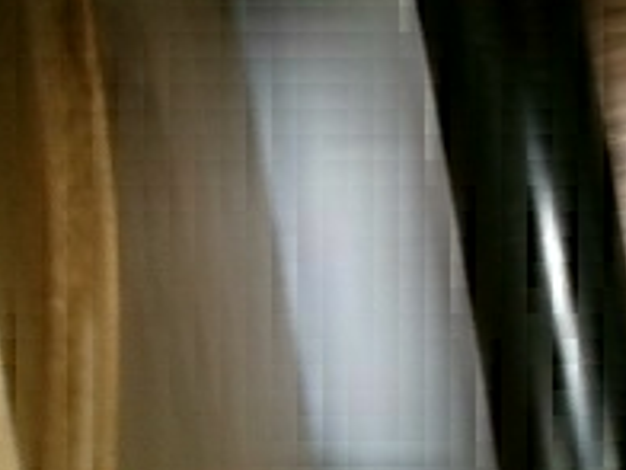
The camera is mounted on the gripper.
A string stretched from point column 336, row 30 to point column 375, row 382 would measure 3.0 inches.
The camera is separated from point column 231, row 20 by 8.1 inches.
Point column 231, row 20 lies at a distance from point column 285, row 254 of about 2.0 inches.
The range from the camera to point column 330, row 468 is 8.6 inches.
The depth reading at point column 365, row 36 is 8.2 inches.
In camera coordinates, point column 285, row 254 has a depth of 8.5 inches.
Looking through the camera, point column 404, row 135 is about 8.2 inches away.
